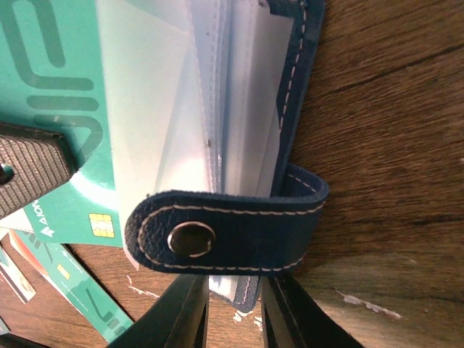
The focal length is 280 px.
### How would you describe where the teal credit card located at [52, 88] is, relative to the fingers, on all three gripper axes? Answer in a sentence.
Measured from the fingertips in the gripper frame, the teal credit card located at [52, 88] lies 5.3cm left, 5.9cm up and 1.2cm forward.

